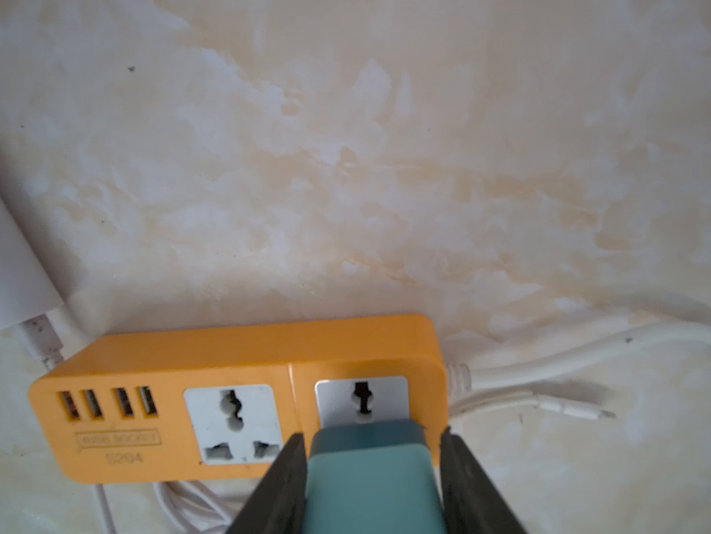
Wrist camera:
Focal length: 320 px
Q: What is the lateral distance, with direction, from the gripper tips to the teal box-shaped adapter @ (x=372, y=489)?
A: 0.1 centimeters to the left.
